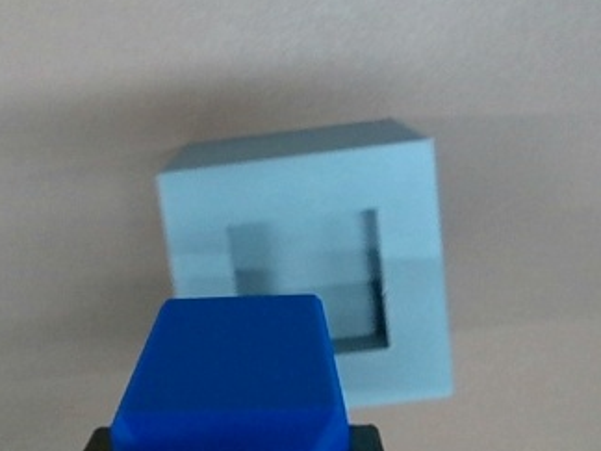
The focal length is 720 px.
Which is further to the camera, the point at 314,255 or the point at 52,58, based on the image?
the point at 52,58

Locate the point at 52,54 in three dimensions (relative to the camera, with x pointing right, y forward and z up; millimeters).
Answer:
(-104, 296, 72)

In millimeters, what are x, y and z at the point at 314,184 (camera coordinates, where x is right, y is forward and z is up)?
(4, 232, 13)

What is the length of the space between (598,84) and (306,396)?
0.228 metres

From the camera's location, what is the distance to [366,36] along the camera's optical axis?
0.983ft

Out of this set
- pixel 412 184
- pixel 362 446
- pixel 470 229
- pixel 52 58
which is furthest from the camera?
pixel 470 229

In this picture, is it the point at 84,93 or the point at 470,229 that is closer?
the point at 84,93

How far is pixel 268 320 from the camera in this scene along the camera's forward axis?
0.605 ft

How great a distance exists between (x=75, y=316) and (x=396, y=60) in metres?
0.182

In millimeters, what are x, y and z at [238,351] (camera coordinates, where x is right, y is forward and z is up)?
(-15, 167, -29)

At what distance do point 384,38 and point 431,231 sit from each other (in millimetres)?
103

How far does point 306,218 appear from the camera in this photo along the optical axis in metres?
0.236

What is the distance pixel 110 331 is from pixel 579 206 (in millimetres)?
218

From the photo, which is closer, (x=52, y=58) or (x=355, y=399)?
(x=355, y=399)

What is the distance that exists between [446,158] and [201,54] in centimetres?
11.5

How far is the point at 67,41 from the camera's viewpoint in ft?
0.967

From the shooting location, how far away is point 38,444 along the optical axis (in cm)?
33.7

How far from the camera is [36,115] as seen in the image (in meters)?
0.302

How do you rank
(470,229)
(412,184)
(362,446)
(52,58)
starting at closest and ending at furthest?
(362,446), (412,184), (52,58), (470,229)

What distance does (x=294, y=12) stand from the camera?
29.6 centimetres

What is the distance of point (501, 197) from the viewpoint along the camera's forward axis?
31.8cm

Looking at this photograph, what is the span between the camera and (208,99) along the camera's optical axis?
0.303 m

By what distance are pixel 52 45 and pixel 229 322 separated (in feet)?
0.566
